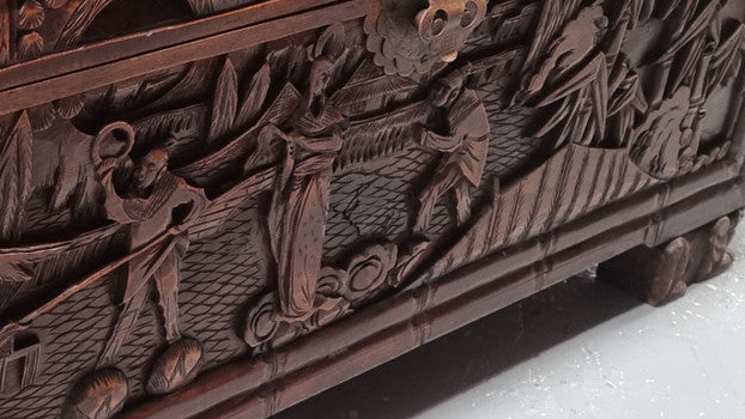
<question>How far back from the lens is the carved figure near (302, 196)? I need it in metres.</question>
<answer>1.69 m.</answer>
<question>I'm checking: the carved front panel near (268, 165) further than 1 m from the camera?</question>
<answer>Yes.</answer>
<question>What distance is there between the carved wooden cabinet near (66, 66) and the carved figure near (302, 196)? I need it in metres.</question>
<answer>0.29 m.</answer>
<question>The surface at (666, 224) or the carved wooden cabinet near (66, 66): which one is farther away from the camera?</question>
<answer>The surface at (666, 224).</answer>
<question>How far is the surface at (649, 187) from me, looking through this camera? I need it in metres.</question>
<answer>2.03 m.</answer>
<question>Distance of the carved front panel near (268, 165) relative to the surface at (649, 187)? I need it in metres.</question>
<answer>0.53 m.</answer>
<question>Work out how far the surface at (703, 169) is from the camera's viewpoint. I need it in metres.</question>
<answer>2.07 m.</answer>
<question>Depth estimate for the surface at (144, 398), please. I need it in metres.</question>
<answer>1.68 m.</answer>
